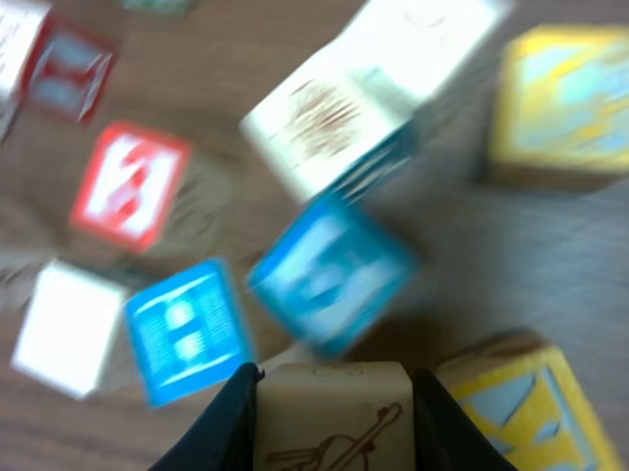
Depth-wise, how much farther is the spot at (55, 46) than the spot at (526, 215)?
By about 1.2 inches.

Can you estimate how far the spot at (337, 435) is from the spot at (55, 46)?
I get 6.0 inches.

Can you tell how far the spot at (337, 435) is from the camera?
3.1 inches or so.

